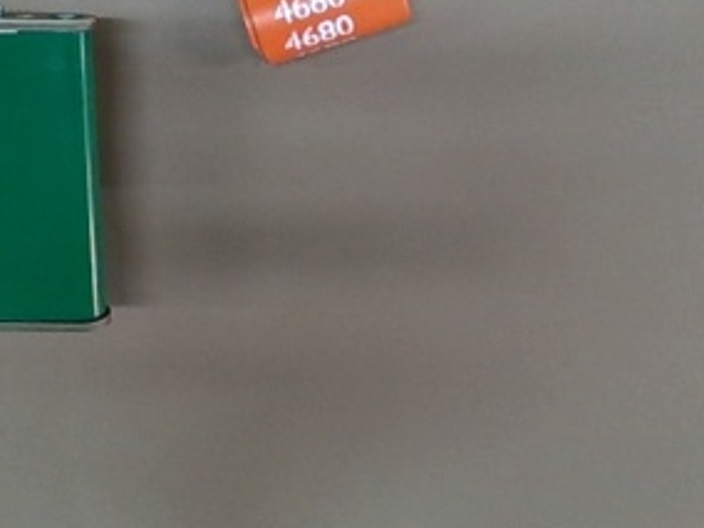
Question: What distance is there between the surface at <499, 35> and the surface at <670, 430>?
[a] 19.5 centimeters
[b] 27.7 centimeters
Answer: [b]

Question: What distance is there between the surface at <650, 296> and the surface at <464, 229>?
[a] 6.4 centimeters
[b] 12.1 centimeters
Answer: [b]

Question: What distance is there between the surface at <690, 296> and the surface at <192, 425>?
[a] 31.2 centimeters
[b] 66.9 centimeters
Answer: [a]

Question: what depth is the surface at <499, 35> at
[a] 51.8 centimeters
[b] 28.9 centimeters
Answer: [a]

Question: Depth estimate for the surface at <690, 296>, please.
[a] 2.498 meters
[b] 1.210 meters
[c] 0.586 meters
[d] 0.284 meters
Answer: [c]

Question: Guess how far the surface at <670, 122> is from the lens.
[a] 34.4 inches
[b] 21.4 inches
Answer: [b]

